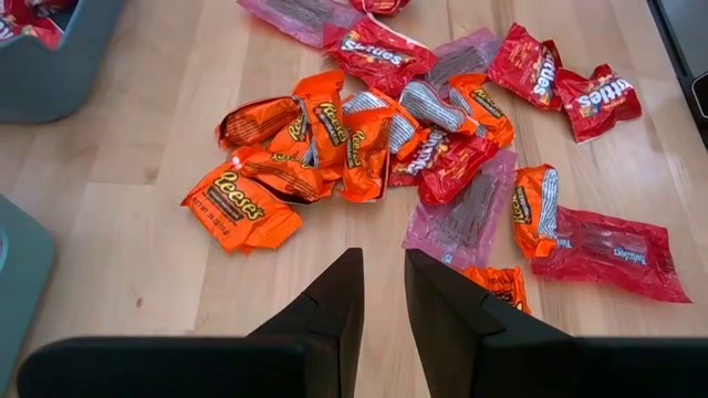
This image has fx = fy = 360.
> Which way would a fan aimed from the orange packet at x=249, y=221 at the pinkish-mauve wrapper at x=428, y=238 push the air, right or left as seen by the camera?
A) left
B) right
B
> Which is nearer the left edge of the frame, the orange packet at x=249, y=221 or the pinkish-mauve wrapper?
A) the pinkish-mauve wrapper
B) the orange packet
B
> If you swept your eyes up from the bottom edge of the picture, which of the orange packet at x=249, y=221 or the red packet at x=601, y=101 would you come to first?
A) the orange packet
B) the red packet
A
